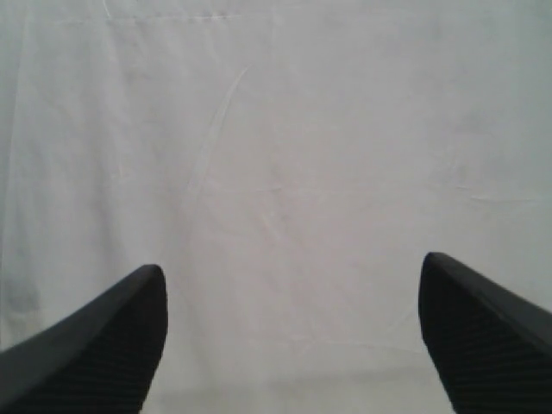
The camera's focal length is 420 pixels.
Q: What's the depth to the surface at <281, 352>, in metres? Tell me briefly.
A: Somewhere near 0.739 meters.
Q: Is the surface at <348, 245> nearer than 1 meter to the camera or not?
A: Yes.
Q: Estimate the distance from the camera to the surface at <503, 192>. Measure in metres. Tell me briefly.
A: About 0.707 meters from the camera.
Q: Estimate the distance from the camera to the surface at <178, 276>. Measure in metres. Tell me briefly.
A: Maybe 0.792 meters.
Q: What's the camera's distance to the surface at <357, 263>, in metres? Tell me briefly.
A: Depth: 0.736 meters.
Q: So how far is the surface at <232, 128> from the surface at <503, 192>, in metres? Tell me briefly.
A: Close to 0.486 meters.
